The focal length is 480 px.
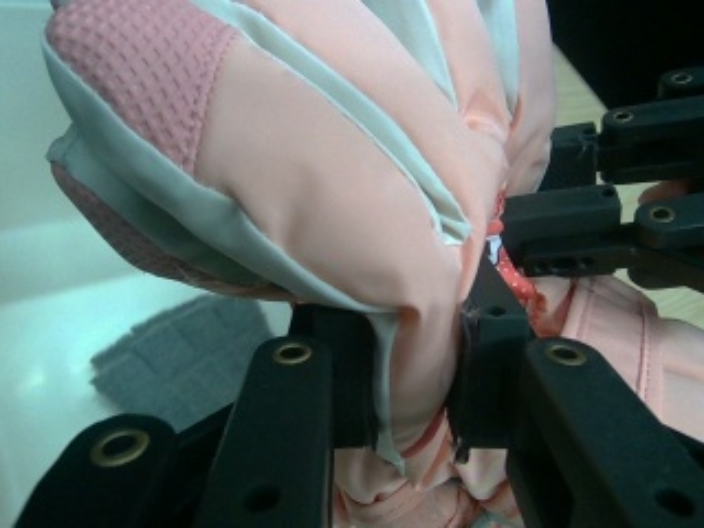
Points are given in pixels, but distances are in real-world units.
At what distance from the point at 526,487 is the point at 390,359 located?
0.029 metres

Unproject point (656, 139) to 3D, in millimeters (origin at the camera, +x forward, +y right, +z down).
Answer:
(129, 84, -34)

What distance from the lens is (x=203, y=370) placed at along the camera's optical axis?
271mm

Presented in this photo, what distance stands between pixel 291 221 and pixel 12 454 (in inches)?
8.90

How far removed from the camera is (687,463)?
0.052 m

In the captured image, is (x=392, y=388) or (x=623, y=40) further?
(x=623, y=40)

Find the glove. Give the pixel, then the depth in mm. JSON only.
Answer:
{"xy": [331, 185], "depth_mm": 73}

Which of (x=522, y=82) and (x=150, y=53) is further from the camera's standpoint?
(x=522, y=82)

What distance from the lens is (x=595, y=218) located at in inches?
4.67

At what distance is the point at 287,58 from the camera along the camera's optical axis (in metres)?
0.071

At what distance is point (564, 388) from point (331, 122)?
5.1 centimetres

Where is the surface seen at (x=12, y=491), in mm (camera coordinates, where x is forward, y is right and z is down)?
(210, -151, 101)

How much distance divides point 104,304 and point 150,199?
0.226 meters

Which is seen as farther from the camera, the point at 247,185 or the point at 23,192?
the point at 23,192

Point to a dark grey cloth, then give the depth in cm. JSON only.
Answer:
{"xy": [177, 355], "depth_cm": 27.0}

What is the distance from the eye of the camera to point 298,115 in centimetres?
7.1

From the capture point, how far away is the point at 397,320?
82mm

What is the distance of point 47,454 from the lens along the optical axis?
0.730ft

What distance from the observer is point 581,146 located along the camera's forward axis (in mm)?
134
